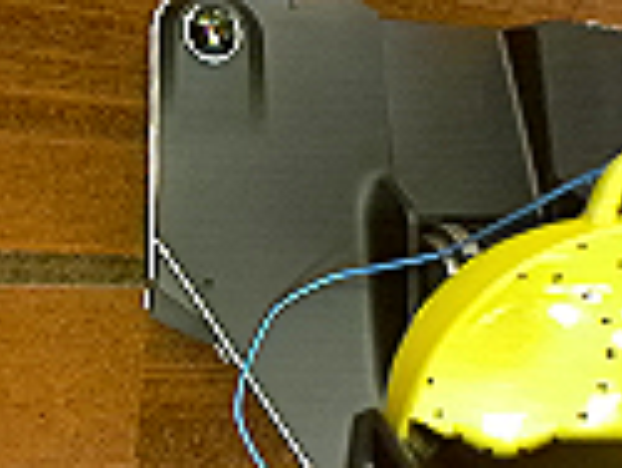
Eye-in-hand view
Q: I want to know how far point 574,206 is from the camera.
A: Around 0.505 m.
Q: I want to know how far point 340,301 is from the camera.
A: Around 0.423 m.
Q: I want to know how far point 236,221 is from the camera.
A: Around 0.416 m.
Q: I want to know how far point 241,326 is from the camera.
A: Around 0.405 m.
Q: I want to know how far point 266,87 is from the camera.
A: Around 0.440 m.
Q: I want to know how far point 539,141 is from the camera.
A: Around 0.520 m.
